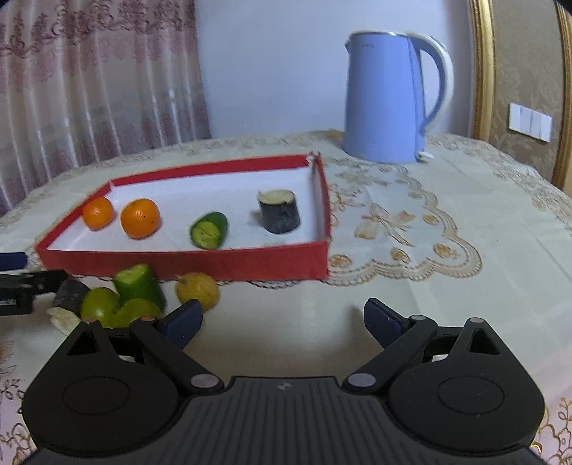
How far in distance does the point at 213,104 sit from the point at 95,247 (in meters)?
1.189

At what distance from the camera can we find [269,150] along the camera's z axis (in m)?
0.495

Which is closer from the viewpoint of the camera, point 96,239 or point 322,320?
point 322,320

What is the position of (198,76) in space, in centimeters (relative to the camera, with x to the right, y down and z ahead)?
(-43.2, -82.2, 113.1)

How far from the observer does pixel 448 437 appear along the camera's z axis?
3.3cm

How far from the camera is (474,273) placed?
0.179 m

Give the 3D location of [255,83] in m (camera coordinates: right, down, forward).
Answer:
(-0.127, -0.696, 1.061)

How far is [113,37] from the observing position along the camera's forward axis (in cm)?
67.4

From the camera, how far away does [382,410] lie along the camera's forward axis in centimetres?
4.5

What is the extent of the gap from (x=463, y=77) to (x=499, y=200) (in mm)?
705

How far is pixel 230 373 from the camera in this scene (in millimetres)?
135

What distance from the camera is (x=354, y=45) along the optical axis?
35.0 cm

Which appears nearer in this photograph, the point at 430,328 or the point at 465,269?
the point at 430,328

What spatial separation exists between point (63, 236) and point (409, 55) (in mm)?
555

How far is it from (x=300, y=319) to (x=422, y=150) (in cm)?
38.8

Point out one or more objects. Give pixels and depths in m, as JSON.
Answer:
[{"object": "chunk", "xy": [139, 286], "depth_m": 0.161}, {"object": "yellow fruit", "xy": [197, 290], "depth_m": 0.165}, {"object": "stub", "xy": [280, 211], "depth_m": 0.231}, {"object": "tray", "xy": [186, 263], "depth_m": 0.185}, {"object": "kettle", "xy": [387, 96], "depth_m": 0.358}]

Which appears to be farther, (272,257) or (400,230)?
(400,230)

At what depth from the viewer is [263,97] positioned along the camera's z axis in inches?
42.75
